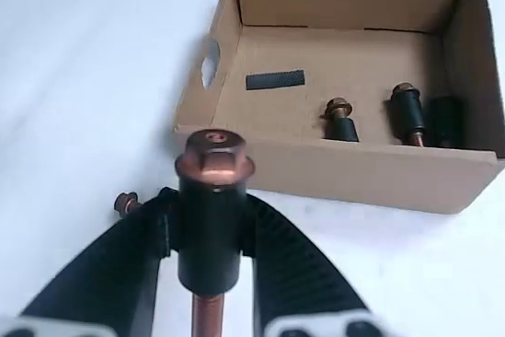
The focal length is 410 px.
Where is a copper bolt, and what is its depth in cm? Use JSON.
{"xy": [208, 308], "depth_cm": 14.0}
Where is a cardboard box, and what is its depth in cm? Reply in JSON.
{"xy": [367, 28], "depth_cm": 38.2}
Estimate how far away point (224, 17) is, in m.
0.36
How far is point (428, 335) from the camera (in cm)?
23.5
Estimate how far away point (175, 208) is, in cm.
12.8
